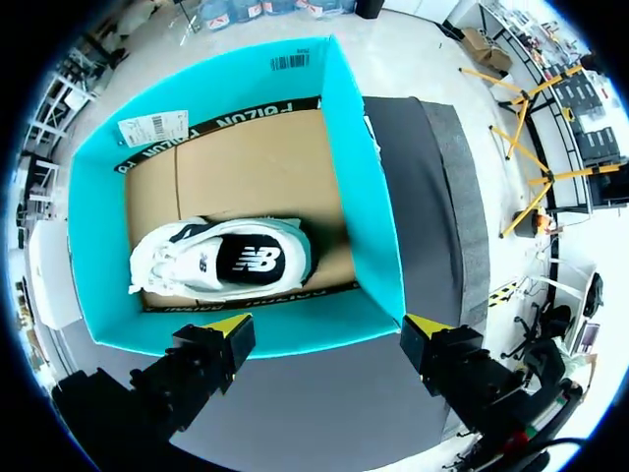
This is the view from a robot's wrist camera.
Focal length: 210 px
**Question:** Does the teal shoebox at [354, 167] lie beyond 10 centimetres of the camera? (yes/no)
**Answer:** Yes.

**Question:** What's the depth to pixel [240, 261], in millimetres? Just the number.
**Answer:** 235

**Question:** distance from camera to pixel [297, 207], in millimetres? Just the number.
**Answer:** 281

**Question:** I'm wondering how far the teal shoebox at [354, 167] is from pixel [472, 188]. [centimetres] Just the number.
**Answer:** 28.4

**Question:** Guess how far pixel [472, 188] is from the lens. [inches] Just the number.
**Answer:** 12.6

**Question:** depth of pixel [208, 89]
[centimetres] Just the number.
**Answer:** 16.1

